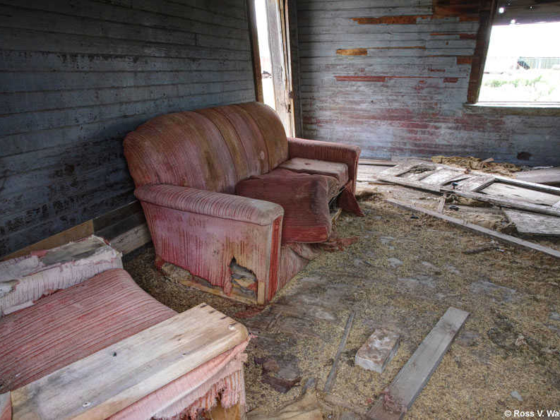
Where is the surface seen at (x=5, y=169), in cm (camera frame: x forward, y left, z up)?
(169, 133, 20)

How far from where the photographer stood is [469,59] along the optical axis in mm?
4339

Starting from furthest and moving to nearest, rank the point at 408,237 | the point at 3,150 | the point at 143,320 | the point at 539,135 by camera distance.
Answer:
the point at 539,135 > the point at 408,237 > the point at 3,150 > the point at 143,320

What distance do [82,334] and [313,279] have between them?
1.42 metres

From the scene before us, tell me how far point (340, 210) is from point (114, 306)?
2.24 m

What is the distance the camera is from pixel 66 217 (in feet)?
6.63

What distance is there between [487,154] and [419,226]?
2.44 m

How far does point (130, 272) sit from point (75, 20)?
60.5 inches

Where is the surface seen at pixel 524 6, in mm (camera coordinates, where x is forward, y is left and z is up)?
(3933, -2786, 2319)

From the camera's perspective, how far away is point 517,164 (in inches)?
176

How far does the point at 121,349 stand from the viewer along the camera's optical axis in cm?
88

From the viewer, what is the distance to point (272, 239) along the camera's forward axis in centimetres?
180

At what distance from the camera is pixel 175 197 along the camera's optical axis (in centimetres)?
188

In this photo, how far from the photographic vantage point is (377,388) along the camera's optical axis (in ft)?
4.73

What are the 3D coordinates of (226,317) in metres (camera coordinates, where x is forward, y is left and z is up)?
(0.99, 0.15, -0.31)

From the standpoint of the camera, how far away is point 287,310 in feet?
6.35

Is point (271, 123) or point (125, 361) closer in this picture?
point (125, 361)

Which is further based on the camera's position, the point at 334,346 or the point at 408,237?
the point at 408,237

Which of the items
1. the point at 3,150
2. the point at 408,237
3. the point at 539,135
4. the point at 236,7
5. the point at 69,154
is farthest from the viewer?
the point at 539,135

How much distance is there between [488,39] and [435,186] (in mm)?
2112

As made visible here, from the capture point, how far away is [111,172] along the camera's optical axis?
226 centimetres

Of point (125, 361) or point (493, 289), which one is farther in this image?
point (493, 289)

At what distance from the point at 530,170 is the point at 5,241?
5174 mm
